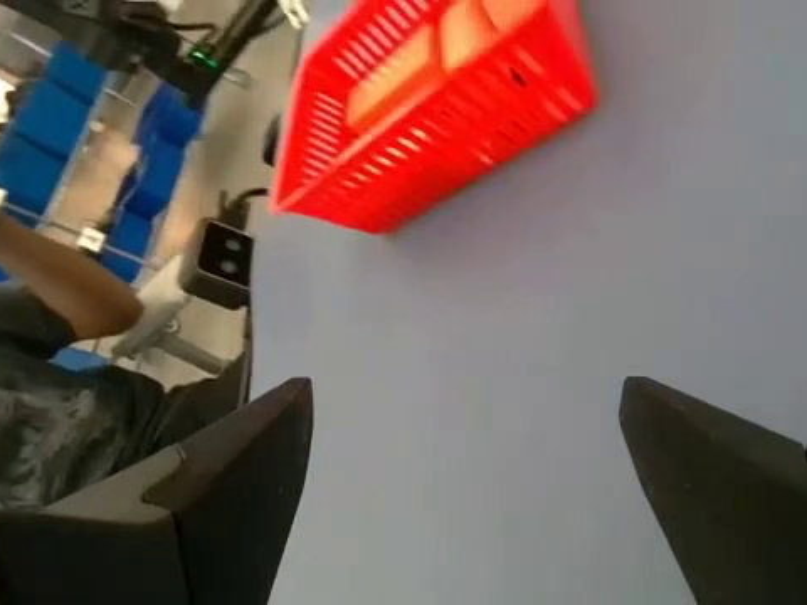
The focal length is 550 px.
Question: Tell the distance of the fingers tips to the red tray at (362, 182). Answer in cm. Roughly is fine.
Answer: 14 cm

